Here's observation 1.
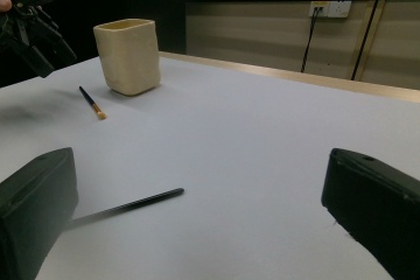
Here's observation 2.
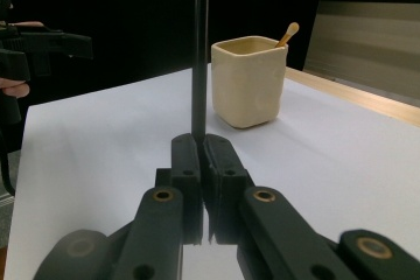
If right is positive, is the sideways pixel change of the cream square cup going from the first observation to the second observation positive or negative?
positive

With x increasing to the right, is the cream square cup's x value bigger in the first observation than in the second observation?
no

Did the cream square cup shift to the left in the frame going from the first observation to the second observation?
no

